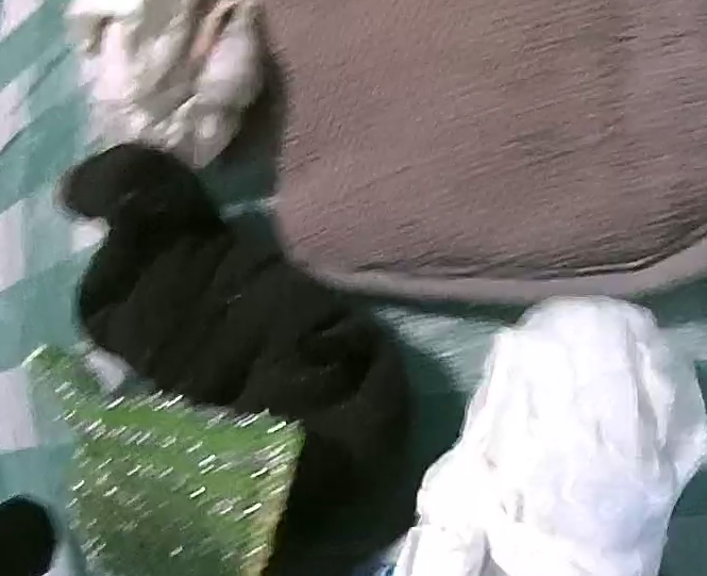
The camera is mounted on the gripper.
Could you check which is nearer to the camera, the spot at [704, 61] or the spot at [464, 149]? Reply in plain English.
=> Between the spot at [464, 149] and the spot at [704, 61], the nearer to the camera turns out to be the spot at [704, 61].
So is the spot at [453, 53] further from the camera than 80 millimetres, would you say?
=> yes
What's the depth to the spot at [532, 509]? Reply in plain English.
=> The camera is separated from the spot at [532, 509] by 88 millimetres.
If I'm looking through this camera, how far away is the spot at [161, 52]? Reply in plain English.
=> The spot at [161, 52] appears at a camera distance of 144 millimetres.
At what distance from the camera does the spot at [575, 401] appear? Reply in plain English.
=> The estimated depth of the spot at [575, 401] from the camera is 90 millimetres.
